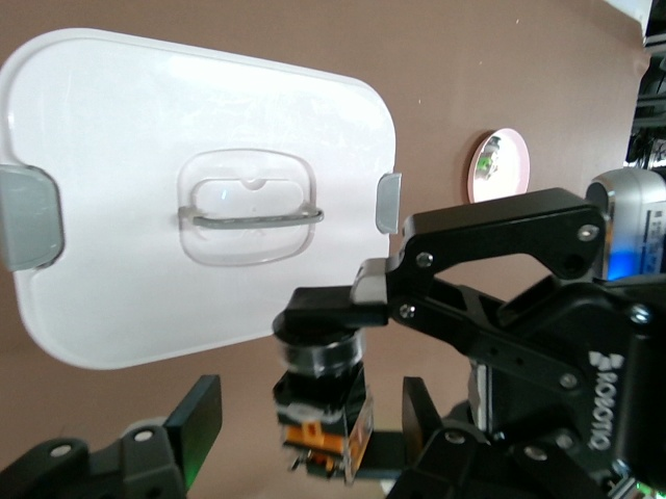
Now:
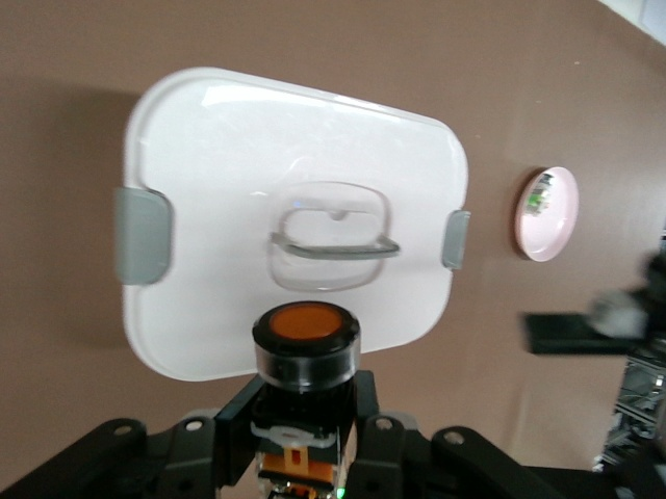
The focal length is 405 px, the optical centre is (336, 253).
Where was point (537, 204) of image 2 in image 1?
[487, 167]
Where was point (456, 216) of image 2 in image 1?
[387, 179]
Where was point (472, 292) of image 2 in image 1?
hidden
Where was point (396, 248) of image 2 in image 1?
[319, 214]
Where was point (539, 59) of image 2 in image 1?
[477, 19]
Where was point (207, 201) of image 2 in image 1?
[98, 175]
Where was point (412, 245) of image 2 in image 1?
[342, 212]
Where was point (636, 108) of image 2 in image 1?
[582, 66]
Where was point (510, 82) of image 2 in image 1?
[449, 43]
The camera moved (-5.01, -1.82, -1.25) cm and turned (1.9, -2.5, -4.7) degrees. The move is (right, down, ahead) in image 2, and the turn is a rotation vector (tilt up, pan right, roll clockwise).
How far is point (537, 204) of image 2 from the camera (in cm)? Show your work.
Match in image 1: (487, 167)
Lens distortion: small
Without the rotation = (487, 167) rotated by (-1.9, 2.5, 4.7) degrees = (513, 193)
Disparity in x = 513 - 537 = -24 px
Pixels from centre = 513 - 336 = 177 px
Depth = (focal length · move right - pixels from centre · move ahead) / disparity = (405 · (-5.01) - 177 · (-1.25)) / (-24) = (-2029.05 - (-221.25)) / (-24) = -1807.8 / (-24) = 75.3 cm
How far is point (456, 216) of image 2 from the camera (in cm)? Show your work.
Match in image 1: (387, 179)
Lens distortion: small
Without the rotation = (387, 179) rotated by (-1.9, 2.5, 4.7) degrees = (410, 197)
Disparity in x = 410 - 456 = -46 px
Pixels from centre = 410 - 336 = 74 px
Depth = (focal length · move right - pixels from centre · move ahead) / disparity = (405 · (-5.01) - 74 · (-1.25)) / (-46) = (-2029.05 - (-92.5)) / (-46) = -1936.55 / (-46) = 42.1 cm
